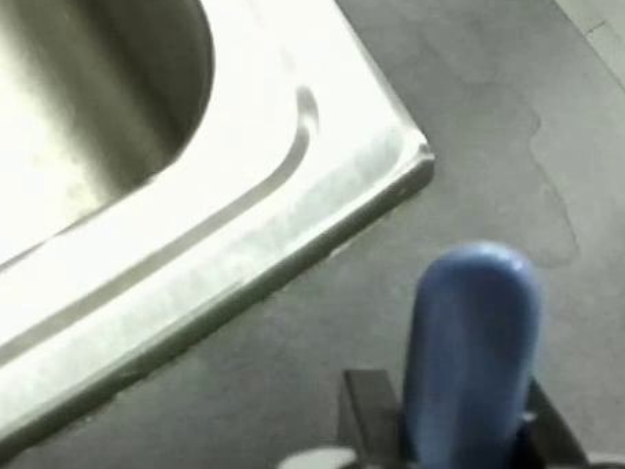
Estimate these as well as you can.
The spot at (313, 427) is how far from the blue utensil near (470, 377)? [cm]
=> 12.8 centimeters
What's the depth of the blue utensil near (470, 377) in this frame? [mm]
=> 148 millimeters
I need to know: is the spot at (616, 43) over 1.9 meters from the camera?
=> No
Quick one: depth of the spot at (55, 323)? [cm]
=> 26.6 centimeters
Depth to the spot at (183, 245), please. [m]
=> 0.278 meters
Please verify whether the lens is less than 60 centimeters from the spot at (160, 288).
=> Yes
